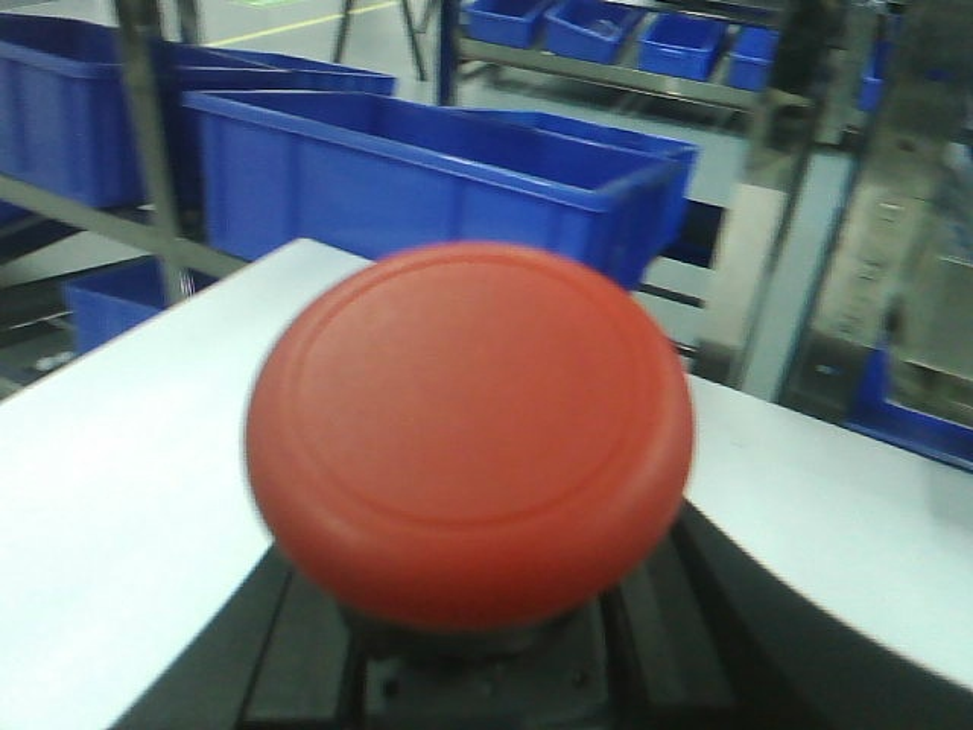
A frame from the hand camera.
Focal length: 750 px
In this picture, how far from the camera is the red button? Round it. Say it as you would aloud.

Seven centimetres

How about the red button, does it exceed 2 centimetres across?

Yes

